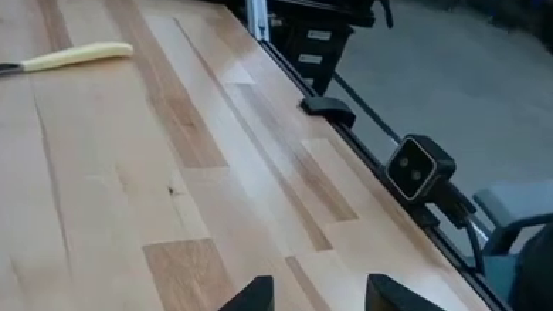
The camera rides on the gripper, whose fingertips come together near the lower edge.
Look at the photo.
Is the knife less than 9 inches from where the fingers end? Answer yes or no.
no
